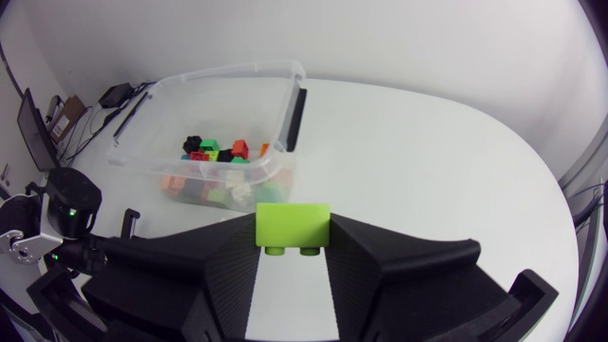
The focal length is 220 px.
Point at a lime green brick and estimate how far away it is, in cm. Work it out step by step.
Location: (292, 220)
Edges: (291, 247), (292, 203)
Size in the image = sqrt((292 - 291)^2 + (247 - 203)^2) = 44 px
Real size: about 1.9 cm
Distance = focal length * real size / size in the image = 220 * 1.9 / 44 = 9.5 cm
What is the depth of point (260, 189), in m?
0.24
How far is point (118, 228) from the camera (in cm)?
35.4
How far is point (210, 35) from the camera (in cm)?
52.1
